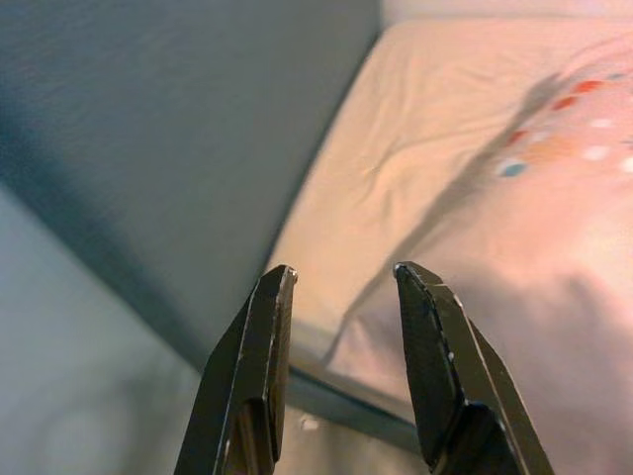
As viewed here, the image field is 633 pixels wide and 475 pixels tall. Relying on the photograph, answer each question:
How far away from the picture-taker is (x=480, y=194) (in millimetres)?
418

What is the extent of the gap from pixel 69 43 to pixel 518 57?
82.4cm

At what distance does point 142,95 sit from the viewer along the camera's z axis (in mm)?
319

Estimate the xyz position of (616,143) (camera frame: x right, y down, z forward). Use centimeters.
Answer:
(29.0, -9.0, 38.8)

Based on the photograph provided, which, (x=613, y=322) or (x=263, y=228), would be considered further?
(x=263, y=228)

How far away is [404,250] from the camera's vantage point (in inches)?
20.68

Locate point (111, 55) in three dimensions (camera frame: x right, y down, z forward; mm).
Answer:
(-146, -128, 284)

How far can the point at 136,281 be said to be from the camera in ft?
1.197

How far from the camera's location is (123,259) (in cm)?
34.3

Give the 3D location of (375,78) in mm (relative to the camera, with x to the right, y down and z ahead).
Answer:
(115, -320, 813)

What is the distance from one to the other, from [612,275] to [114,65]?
41.0 cm

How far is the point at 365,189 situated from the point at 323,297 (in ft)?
0.650

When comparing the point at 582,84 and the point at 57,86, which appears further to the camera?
the point at 582,84

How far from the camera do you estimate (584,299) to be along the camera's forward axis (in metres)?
0.314

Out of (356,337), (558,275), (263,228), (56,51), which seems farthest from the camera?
(263,228)

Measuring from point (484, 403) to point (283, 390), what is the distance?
4.0 cm

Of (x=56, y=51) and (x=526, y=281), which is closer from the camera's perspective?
(x=56, y=51)

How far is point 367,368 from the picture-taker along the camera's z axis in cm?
43.7

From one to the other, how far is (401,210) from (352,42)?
0.434m

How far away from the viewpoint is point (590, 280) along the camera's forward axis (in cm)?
31.9

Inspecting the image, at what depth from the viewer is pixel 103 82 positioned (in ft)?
0.930

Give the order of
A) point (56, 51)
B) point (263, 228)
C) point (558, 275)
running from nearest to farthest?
point (56, 51), point (558, 275), point (263, 228)
